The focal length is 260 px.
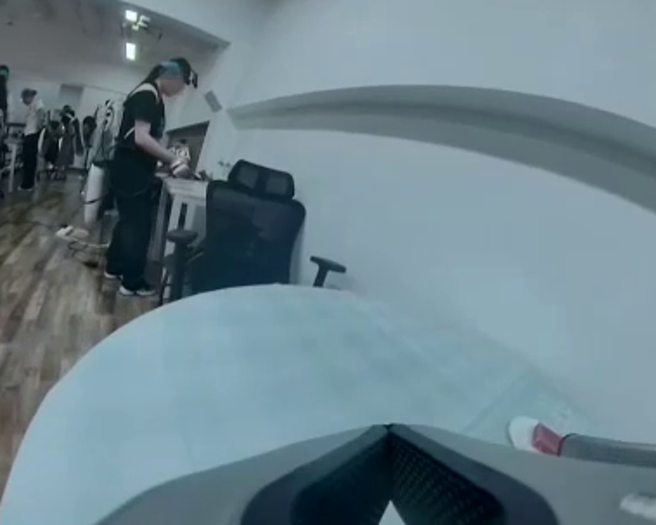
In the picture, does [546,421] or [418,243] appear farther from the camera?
[418,243]

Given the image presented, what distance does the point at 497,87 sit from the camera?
2.053ft

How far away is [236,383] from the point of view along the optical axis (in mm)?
316

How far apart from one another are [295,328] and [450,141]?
884 mm

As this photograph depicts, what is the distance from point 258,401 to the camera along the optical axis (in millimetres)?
299

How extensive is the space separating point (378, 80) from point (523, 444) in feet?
4.171

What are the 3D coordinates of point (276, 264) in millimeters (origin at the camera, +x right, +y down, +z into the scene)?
(-272, 7, 1389)

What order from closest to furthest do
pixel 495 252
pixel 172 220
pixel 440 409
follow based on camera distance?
pixel 440 409 < pixel 495 252 < pixel 172 220

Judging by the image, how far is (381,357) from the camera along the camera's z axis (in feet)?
1.540

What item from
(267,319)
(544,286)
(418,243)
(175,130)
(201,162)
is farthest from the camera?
(175,130)

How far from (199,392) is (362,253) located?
94.9 cm

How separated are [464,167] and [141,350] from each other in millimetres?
1019

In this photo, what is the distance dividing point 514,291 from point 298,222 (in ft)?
3.682

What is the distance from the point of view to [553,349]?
565mm

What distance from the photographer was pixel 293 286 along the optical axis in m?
0.679

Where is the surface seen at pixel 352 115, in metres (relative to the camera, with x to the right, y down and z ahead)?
(0.105, -0.769, 1.299)

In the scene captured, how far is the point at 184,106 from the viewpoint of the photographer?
4.534 metres

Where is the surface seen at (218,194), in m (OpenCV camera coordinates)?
(-0.553, -0.347, 1.319)

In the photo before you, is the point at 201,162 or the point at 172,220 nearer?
the point at 172,220

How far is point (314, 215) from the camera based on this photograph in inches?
56.74

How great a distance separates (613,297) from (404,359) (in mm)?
639

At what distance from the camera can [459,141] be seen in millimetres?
868
